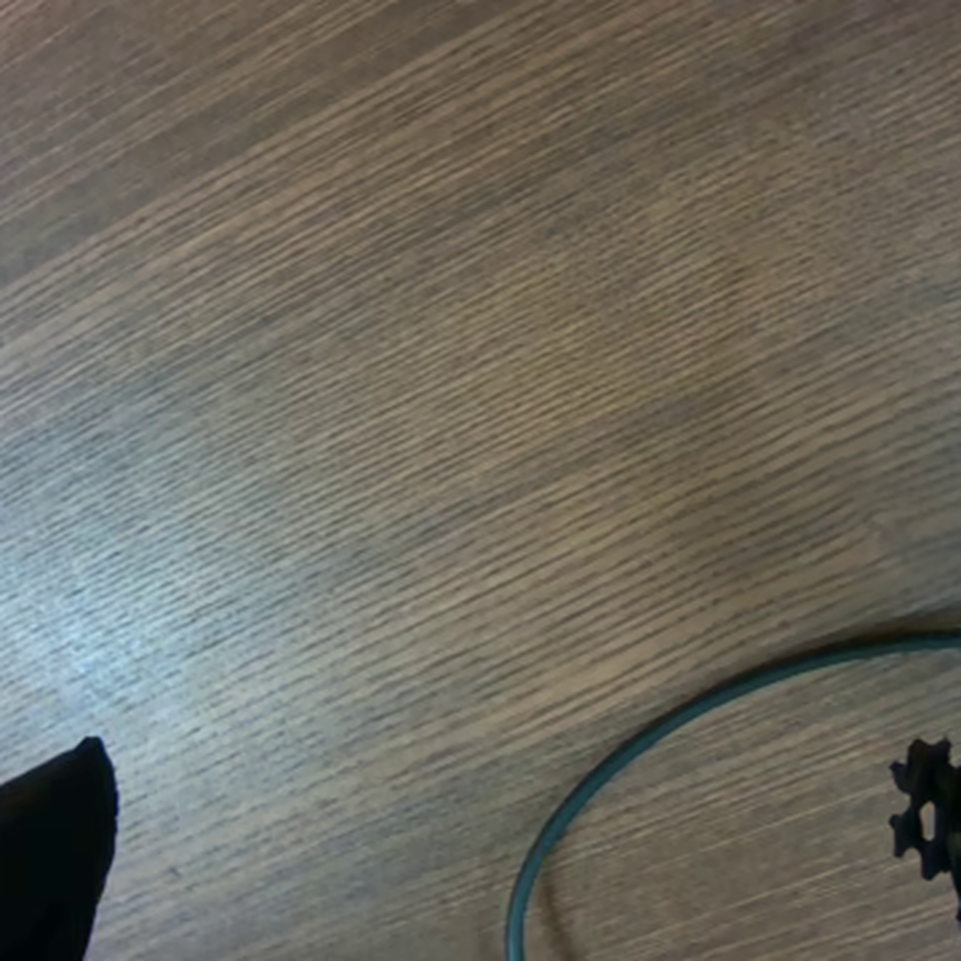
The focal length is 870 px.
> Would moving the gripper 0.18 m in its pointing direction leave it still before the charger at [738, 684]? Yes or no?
no
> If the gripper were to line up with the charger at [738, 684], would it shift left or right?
right
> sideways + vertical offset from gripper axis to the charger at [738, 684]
right 0.045 m and down 0.050 m
